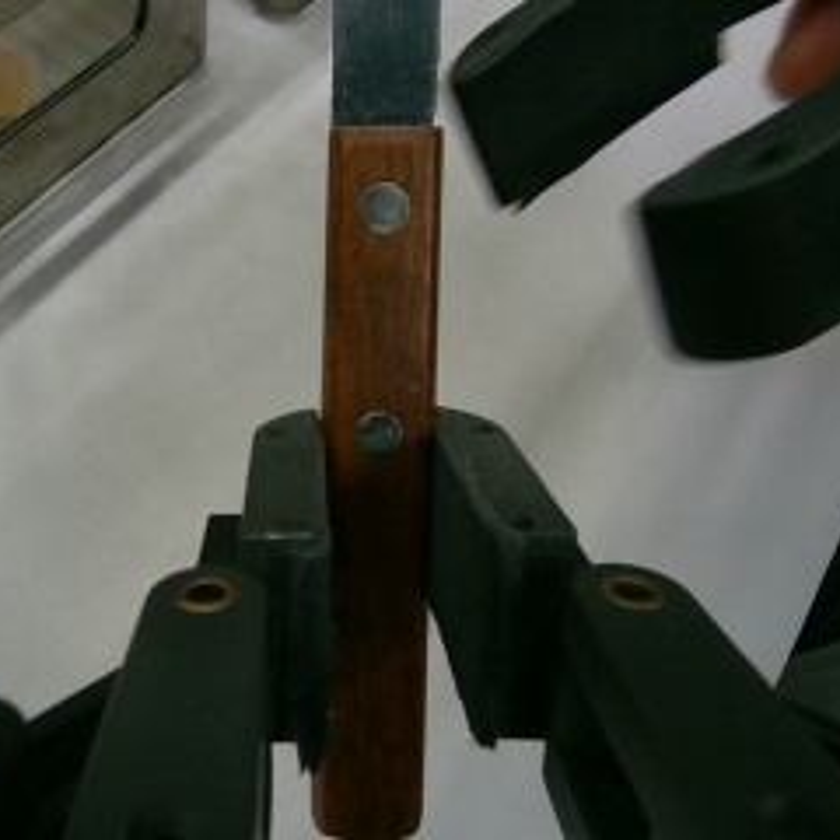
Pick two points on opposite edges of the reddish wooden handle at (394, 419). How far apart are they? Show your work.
True span ≈ 1.3 cm
Edges: (324, 417), (436, 421)
Span in pixels = √((436 - 324)² + (421 - 417)²) = 112 px
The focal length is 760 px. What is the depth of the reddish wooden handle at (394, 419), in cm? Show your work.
Depth = focal length × true span / span in pixels = 760 × 1.3 / 112 = 8.8 cm
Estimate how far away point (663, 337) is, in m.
0.239
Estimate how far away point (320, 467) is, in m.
0.085
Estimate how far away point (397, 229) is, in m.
0.081
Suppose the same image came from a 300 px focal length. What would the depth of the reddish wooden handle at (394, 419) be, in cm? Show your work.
Depth = focal length × true span / span in pixels = 300 × 1.3 / 112 = 3.5 cm
